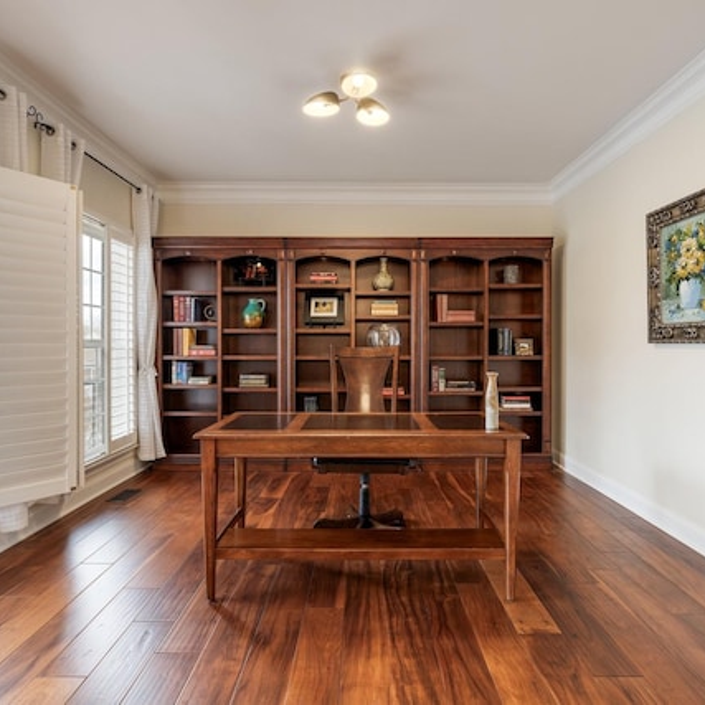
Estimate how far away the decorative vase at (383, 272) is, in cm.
454.7
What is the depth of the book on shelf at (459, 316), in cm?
454.3
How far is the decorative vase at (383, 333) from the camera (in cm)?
449.2
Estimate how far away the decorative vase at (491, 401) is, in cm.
222.7
